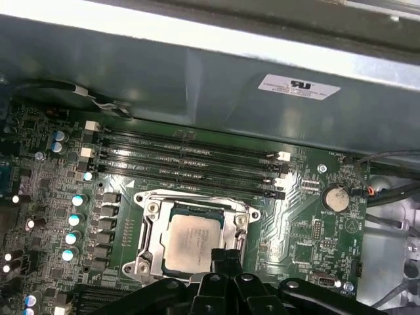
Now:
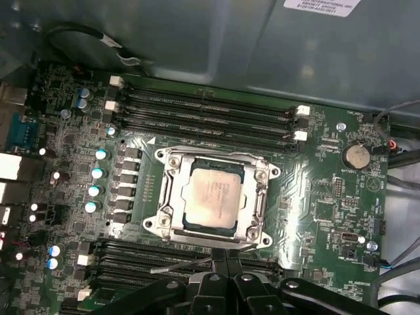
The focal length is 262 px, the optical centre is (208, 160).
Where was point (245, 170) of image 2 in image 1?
[224, 215]
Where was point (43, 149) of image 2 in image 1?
[17, 197]
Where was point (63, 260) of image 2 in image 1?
[40, 308]
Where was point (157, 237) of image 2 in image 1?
[136, 282]
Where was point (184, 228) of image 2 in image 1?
[163, 273]
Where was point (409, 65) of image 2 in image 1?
[386, 130]
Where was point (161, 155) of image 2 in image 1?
[140, 199]
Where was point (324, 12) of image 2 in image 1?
[300, 95]
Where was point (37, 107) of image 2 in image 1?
[9, 152]
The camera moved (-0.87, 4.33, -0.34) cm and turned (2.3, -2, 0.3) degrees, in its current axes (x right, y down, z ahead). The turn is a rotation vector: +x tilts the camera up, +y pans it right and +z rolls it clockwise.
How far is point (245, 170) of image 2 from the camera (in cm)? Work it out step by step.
Match in image 1: (224, 215)
Lens distortion: small
With the camera's turn undone = (224, 215) rotated by (-2.3, 2, -0.3) degrees = (234, 226)
Disparity in y = 226 − 170 = 56 px
Pixels from centre = 226 − 160 = 66 px
Depth = (focal length × move down − pixels from centre × move ahead) ÷ disparity = (262 × 4.33 − 66 × (-0.34)) ÷ 56 = (1134.46 − (-22.44)) ÷ 56 = 1156.9 ÷ 56 = 20.7 cm
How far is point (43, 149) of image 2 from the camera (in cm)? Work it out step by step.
Match in image 1: (17, 197)
Lens distortion: small
With the camera's turn undone = (17, 197) rotated by (-2.3, 2, -0.3) degrees = (30, 208)
Disparity in y = 208 − 149 = 59 px
Pixels from centre = 208 − 160 = 48 px
Depth = (focal length × move down − pixels from centre × move ahead) ÷ disparity = (262 × 4.33 − 48 × (-0.34)) ÷ 59 = (1134.46 − (-16.32)) ÷ 59 = 1150.78 ÷ 59 = 19.5 cm
